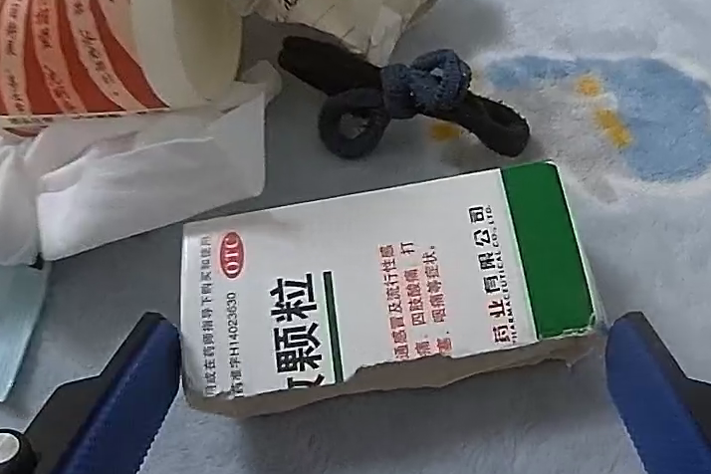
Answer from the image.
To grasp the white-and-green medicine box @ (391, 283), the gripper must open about 3.9 centimeters.
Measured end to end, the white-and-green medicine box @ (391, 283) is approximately 7.8 centimeters.
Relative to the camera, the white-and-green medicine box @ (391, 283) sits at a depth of 11.2 centimeters.
